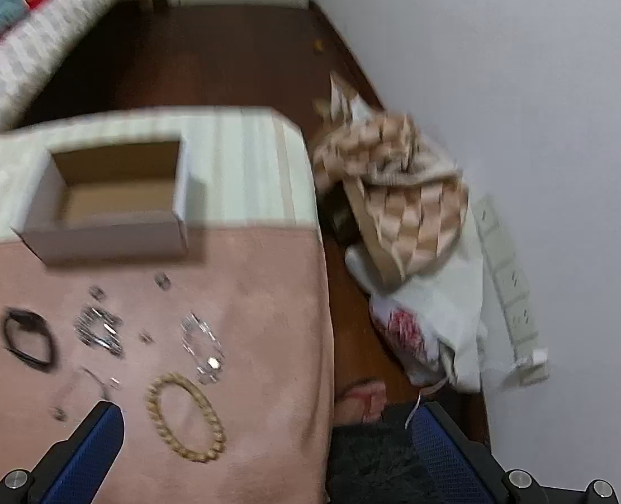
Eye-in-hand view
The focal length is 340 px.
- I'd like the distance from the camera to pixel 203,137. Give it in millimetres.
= 454
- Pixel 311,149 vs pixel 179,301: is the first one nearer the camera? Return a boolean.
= false
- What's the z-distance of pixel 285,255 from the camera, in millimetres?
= 383
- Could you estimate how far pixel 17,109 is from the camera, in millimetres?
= 490
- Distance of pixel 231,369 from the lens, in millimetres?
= 306
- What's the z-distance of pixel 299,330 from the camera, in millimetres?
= 342
